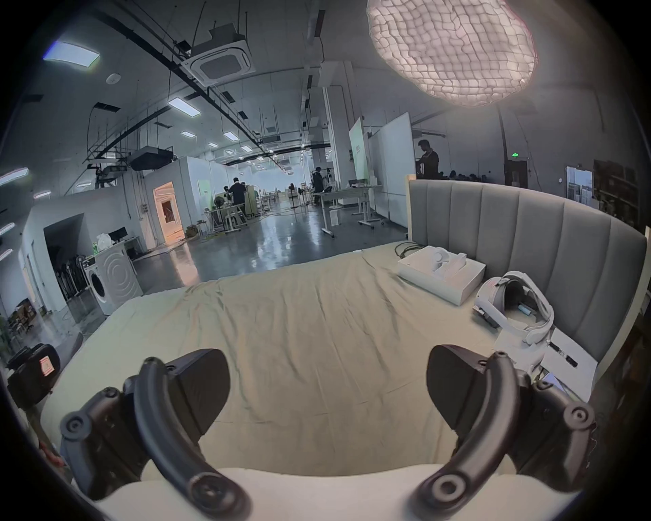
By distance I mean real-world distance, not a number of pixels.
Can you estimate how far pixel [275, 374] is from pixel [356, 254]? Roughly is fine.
74 centimeters

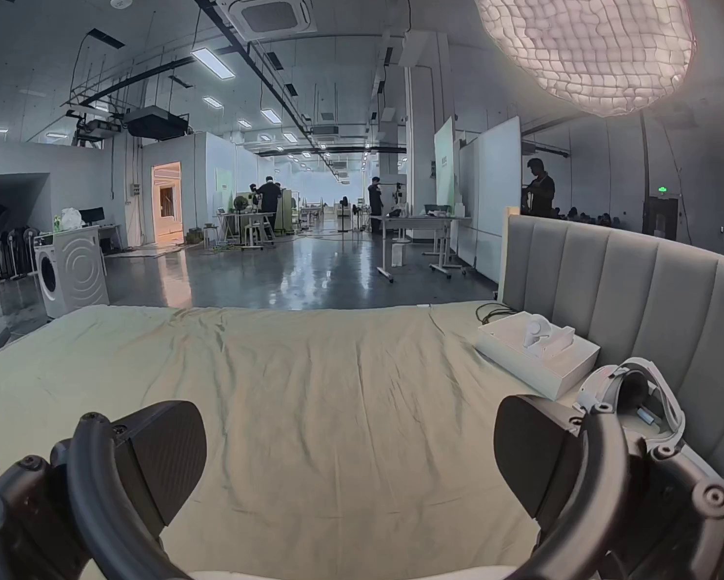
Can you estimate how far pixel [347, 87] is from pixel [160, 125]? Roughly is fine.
502 centimeters

